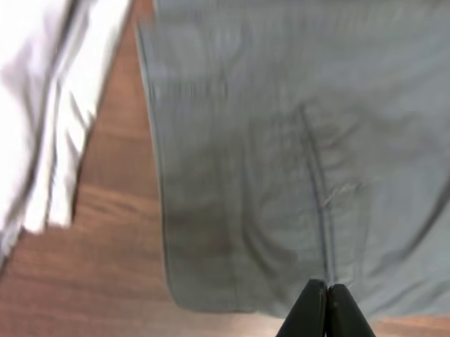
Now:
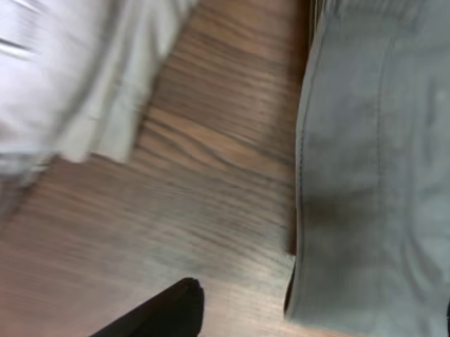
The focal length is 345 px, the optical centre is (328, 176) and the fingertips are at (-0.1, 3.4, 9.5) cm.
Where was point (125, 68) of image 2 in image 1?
[55, 164]
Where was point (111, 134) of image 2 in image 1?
[55, 208]
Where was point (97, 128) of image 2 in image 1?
[45, 206]
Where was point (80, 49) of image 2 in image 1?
[19, 157]
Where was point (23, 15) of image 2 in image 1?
out of view
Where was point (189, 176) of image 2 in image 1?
[116, 228]
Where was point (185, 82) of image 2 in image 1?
[99, 165]
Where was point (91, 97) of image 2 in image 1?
[35, 185]
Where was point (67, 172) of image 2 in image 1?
[33, 242]
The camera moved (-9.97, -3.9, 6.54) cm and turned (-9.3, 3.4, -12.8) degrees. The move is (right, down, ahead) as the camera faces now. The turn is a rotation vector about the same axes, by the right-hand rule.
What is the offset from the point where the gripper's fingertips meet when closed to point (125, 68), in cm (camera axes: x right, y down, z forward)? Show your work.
In image 1: (55, 164)
Lens distortion: small
With the camera's turn undone = (55, 164) rotated by (9.3, -3.4, 12.8) degrees = (27, 37)
Shift in x = 27 − 125 = -98 px
Pixels from centre = 27 − 328 = -301 px
Depth = (focal length × move right − pixels from centre × move ahead) / shift = (345 × (-9.97) − (-301) × 6.54) / (-98) = (-3439.65 − (-1968.54)) / (-98) = -1471.11 / (-98) = 15.0 cm
Right of the camera ≈ -9.0 cm
Down from the camera ≈ -4.8 cm
Offset = (right, down, depth) − fingertips = (-9.0, -4.8, 15.0) − (-0.1, 3.4, 9.5) = (-8.9, -8.2, 5.5) cm
If I closed now, would that point be between the fingertips? no
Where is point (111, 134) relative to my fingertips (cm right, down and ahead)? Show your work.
In image 1: (55, 208)
Lens distortion: small
With the camera's turn undone = (55, 208) rotated by (9.3, -3.4, 12.8) degrees = (22, 85)
Shift in x = 22 − 111 = -89 px
Pixels from centre = 22 − 328 = -306 px
Depth = (focal length × move right − pixels from centre × move ahead) / shift = (345 × (-9.97) − (-306) × 6.54) / (-89) = (-3439.65 − (-2001.24)) / (-89) = -1438.41 / (-89) = 16.2 cm
Right of the camera = (x − centre x) × depth / focal length = (111 − 328) × 16.2 / 345 = -10.2 cm
Down from the camera = (y − centre y) × depth / focal length = (134 − 176) × 16.2 / 345 = -2.0 cm
Offset = (right, down, depth) − fingertips = (-10.2, -2.0, 16.2) − (-0.1, 3.4, 9.5) = (-10.1, -5.4, 6.7) cm
If I closed now, would that point be between the fingertips? no
